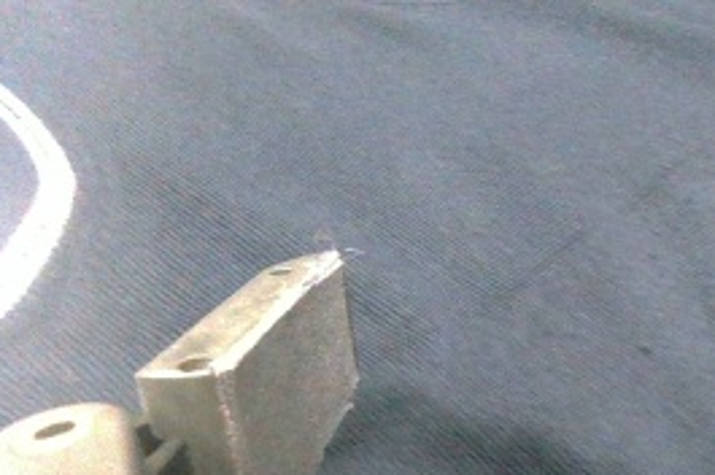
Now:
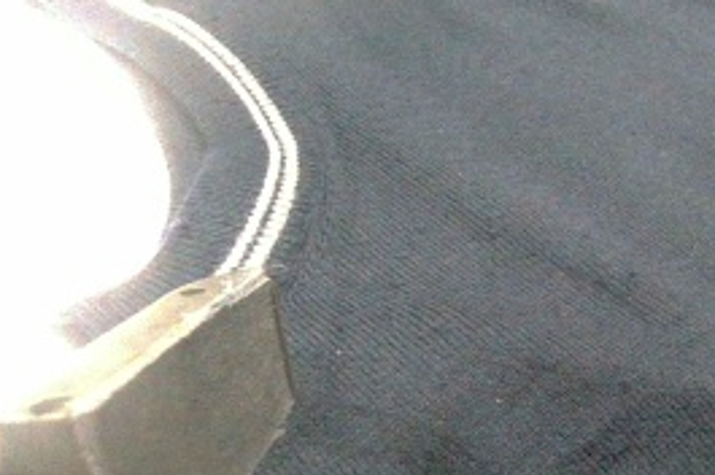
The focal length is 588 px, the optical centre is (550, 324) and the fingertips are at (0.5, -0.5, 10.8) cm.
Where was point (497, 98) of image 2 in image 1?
[292, 121]
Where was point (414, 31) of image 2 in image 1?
[223, 59]
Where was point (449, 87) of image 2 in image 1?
[245, 114]
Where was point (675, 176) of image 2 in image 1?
[450, 186]
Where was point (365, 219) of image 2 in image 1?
[137, 249]
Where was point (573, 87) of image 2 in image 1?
[369, 105]
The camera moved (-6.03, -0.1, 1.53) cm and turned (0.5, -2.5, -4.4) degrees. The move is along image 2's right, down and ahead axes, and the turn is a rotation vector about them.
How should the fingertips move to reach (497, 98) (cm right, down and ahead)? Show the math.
Match in image 1: (292, 121)
Lens distortion: small
Without the rotation = (292, 121) rotated by (-0.5, 2.5, 4.4) degrees = (338, 112)
Disparity in x = 338 - 497 = -159 px
Pixels from centre = 338 - 550 = -212 px
Depth = (focal length * move right - pixels from centre * move ahead) / disparity = (588 * (-6.03) - (-212) * 1.53) / (-159) = (-3545.64 - (-324.36)) / (-159) = -3221.28 / (-159) = 20.3 cm
Right of the camera = (x - centre x) * depth / focal length = (497 - 550) * 20.3 / 588 = -1.8 cm
Down from the camera = (y - centre y) * depth / focal length = (98 - 324) * 20.3 / 588 = -7.8 cm
From the fingertips = (right, down, depth) - fingertips = (-1.8, -7.8, 20.3) - (0.5, -0.5, 10.8) = (-2.3, -7.3, 9.5) cm
Between the fingers? no
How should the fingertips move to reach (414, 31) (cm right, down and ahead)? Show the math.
Match in image 1: (223, 59)
Lens distortion: small
Without the rotation = (223, 59) rotated by (-0.5, 2.5, 4.4) degrees = (277, 48)
Disparity in x = 277 - 414 = -137 px
Pixels from centre = 277 - 550 = -273 px
Depth = (focal length * move right - pixels from centre * move ahead) / disparity = (588 * (-6.03) - (-273) * 1.53) / (-137) = (-3545.64 - (-417.69)) / (-137) = -3127.95 / (-137) = 22.8 cm
Right of the camera = (x - centre x) * depth / focal length = (414 - 550) * 22.8 / 588 = -5.3 cm
Down from the camera = (y - centre y) * depth / focal length = (31 - 324) * 22.8 / 588 = -11.4 cm
From the fingertips = (right, down, depth) - fingertips = (-5.3, -11.4, 22.8) - (0.5, -0.5, 10.8) = (-5.8, -10.9, 12.0) cm
Between the fingers? no
